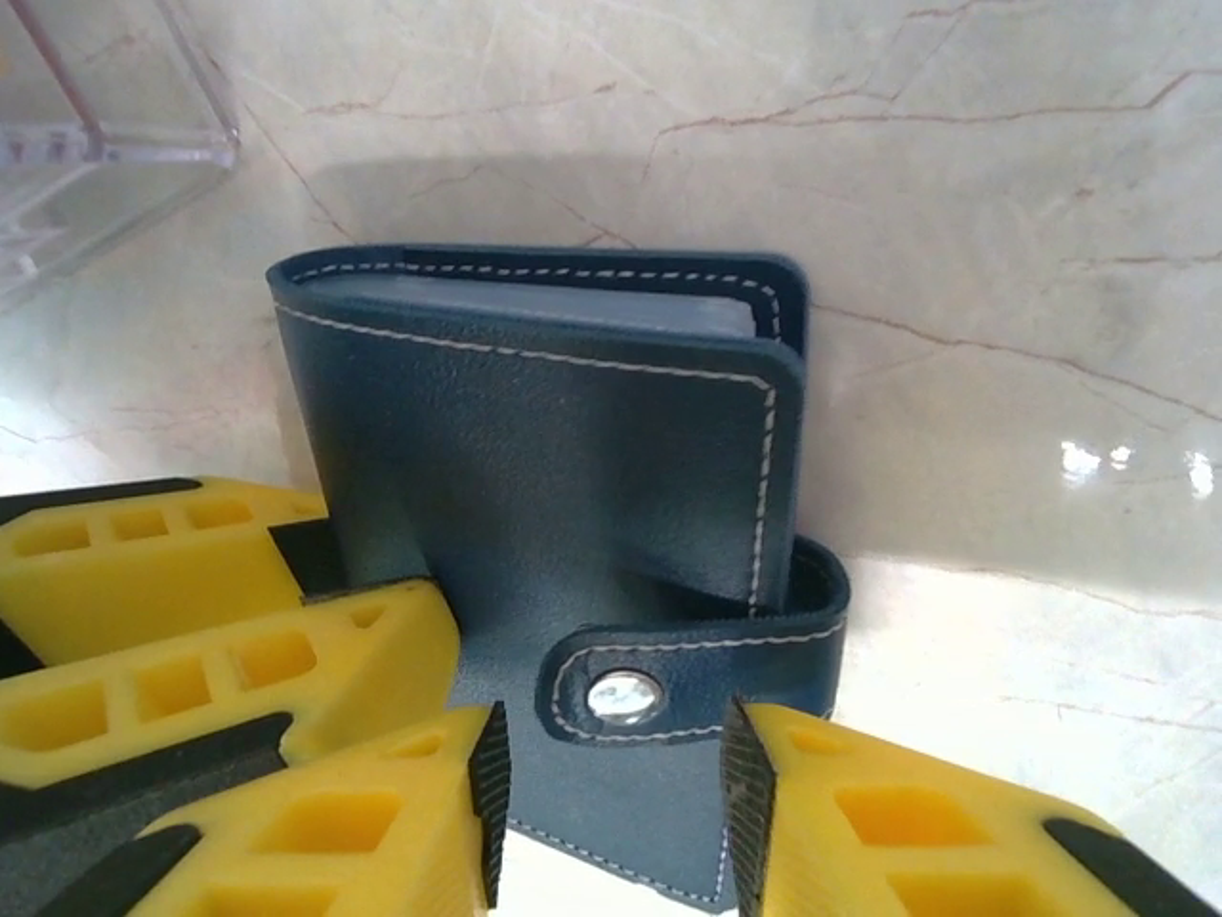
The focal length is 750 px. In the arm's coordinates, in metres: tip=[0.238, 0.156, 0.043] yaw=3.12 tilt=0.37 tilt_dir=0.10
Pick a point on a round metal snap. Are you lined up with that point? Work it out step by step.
Round metal snap: at (625, 698)
Where the gripper would land: (629, 711)
Offset right in the image ≈ -0.001 m
Offset up in the image ≈ 0.002 m
Image right, in the arm's axes = (cos(yaw), sin(yaw)) = (cos(3.12), sin(3.12)) = (-1.000, 0.022)
Image up, in the arm's axes = (-sin(yaw), cos(yaw)) = (-0.022, -1.000)
Move = offset right · image right + offset up · image up = -0.001 · (-1.000, 0.022) + 0.002 · (-0.022, -1.000) = (0.001, -0.002) m
Goal = tip + move = (0.238, 0.156) + (0.001, -0.002) = (0.239, 0.154) m
Length of the move = √(0.001² + (-0.002)²) = 0.002 m
Lined up (within 0.02 m)? 0.002 < 0.02, so yes
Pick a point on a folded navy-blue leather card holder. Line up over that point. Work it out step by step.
Folded navy-blue leather card holder: at (554, 499)
Where the gripper would land: (629, 711)
Offset right in the image ≈ -0.014 m
Offset up in the image ≈ 0.025 m
Image right, in the arm's axes = (cos(yaw), sin(yaw)) = (cos(3.12), sin(3.12)) = (-1.000, 0.022)
Image up, in the arm's axes = (-sin(yaw), cos(yaw)) = (-0.022, -1.000)
Move = offset right · image right + offset up · image up = -0.014 · (-1.000, 0.022) + 0.025 · (-0.022, -1.000) = (0.013, -0.025) m
Goal = tip + move = (0.238, 0.156) + (0.013, -0.025) = (0.251, 0.131) m
Length of the move = √(0.013² + (-0.025)²) = 0.028 m
Lined up before moving (within 0.02 m)? 0.028 ≥ 0.02, so no
